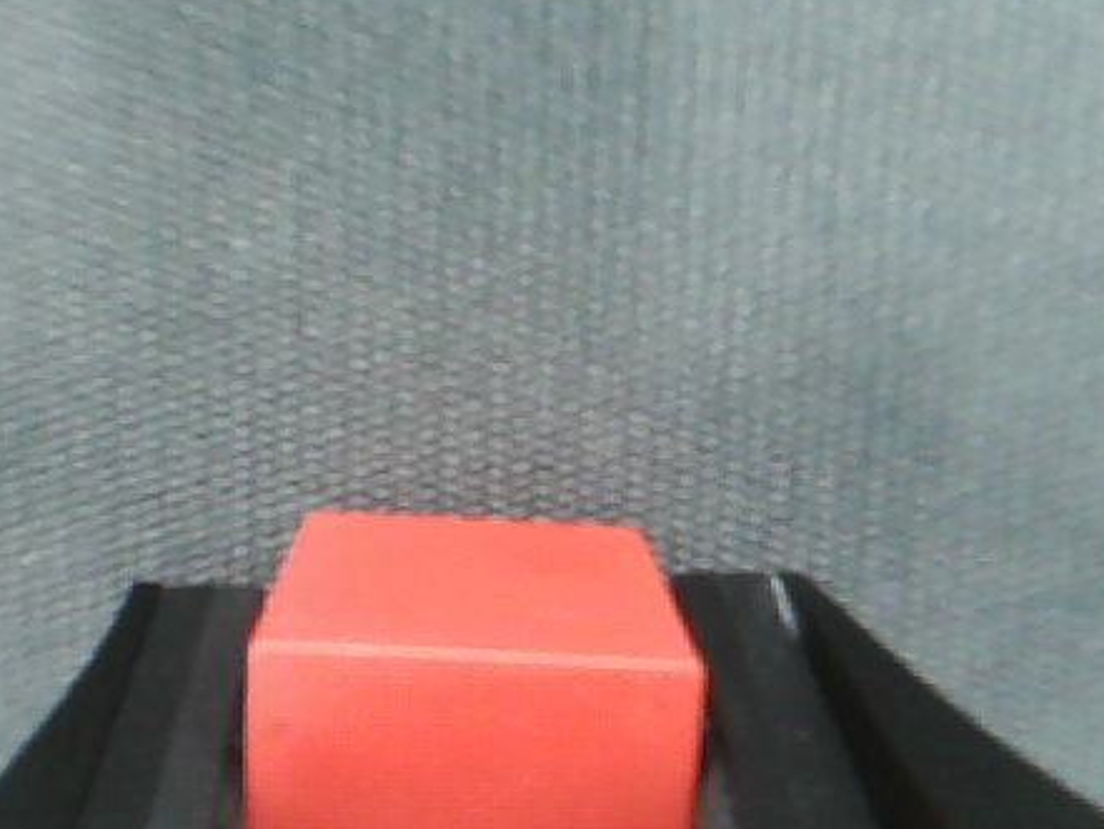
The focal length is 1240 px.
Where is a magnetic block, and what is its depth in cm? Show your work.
Pixel: (479, 687)
Edge pixels: (249, 741), (699, 741)
Apparent size = 699 - 249 = 450 px
Physical size ~ 3.3 cm
Distance = focal length * physical size / apparent size = 1240 * 3.3 / 450 = 9.1 cm
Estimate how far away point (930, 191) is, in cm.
12.2
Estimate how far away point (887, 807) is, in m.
0.080
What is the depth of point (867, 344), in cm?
12.4
